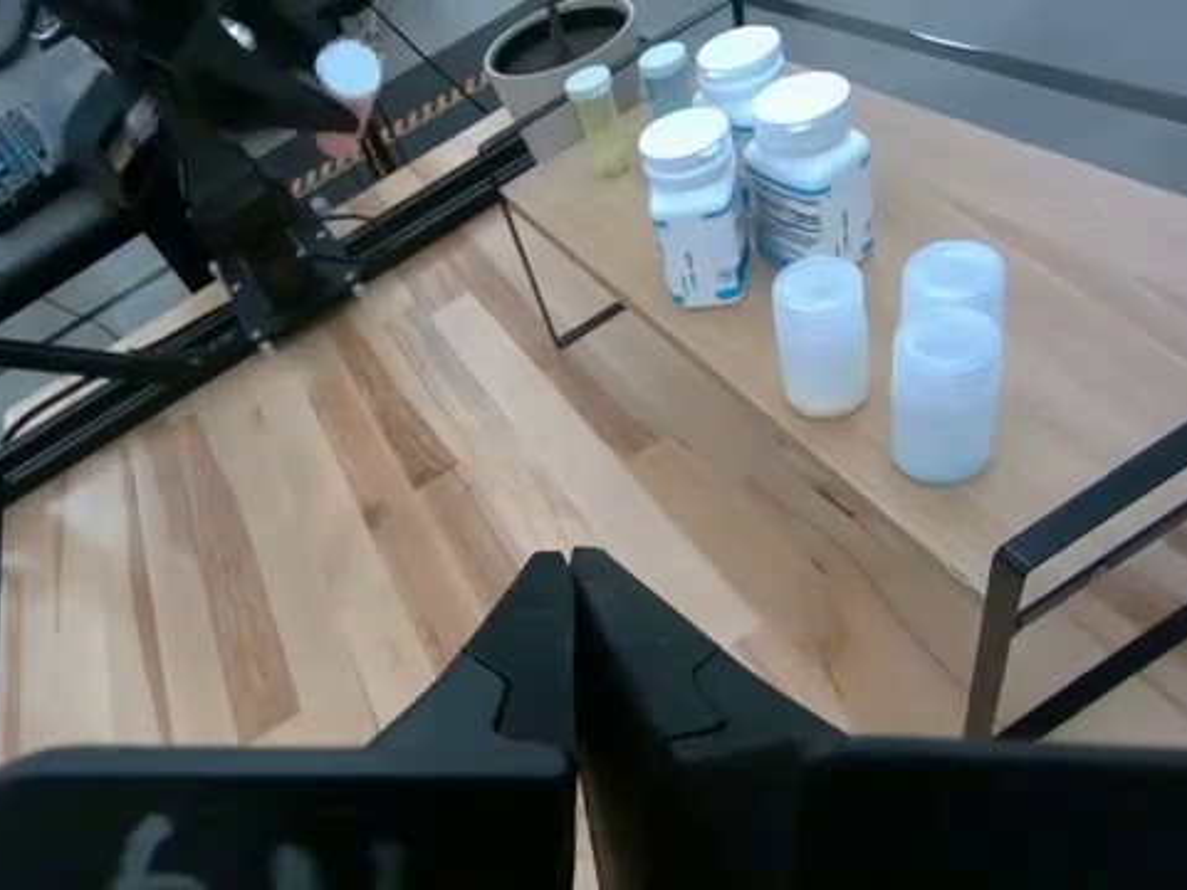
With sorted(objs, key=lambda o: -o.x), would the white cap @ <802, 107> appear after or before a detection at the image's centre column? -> Before.
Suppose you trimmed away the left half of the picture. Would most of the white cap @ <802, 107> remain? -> Yes.
